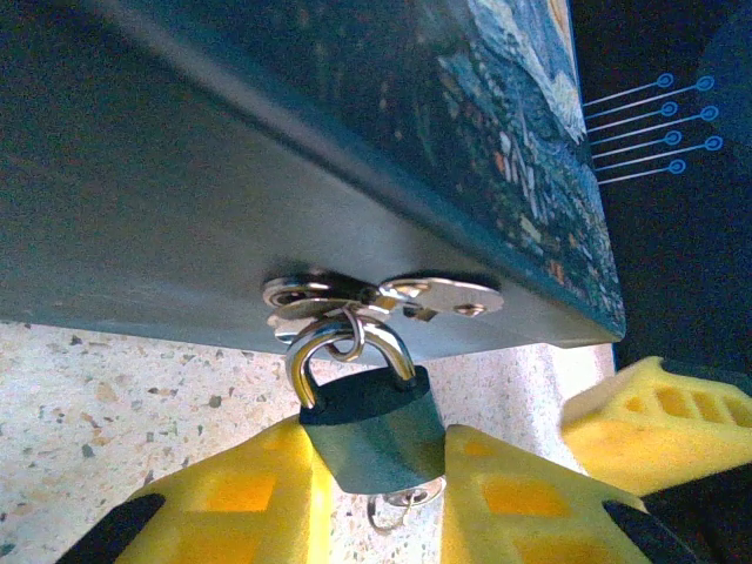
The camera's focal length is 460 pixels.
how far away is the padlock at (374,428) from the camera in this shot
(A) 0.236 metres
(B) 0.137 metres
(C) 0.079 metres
(C) 0.079 metres
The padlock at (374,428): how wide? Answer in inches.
0.9 inches
